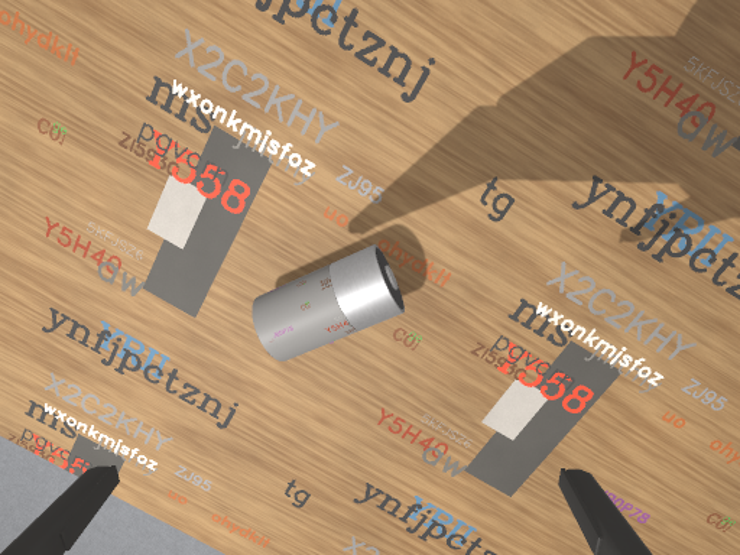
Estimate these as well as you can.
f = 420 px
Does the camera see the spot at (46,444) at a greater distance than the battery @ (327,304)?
yes

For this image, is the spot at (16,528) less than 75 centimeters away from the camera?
no

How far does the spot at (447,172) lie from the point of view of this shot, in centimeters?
18.7 centimeters

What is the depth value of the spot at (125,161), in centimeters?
19.8 centimeters

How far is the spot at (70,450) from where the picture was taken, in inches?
9.8 inches

